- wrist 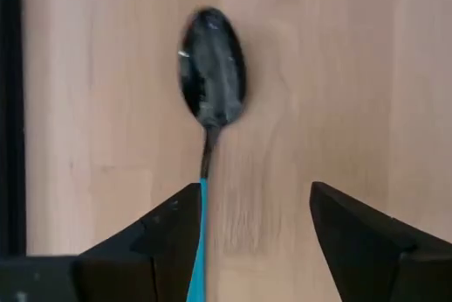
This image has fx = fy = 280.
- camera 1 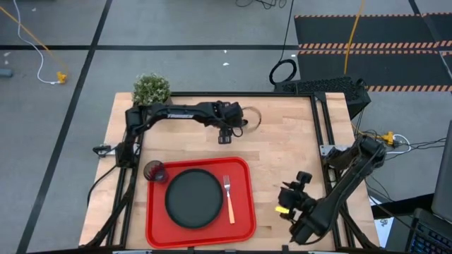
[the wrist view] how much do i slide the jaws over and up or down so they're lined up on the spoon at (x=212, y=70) left: 2.3 cm, then up: 4.3 cm
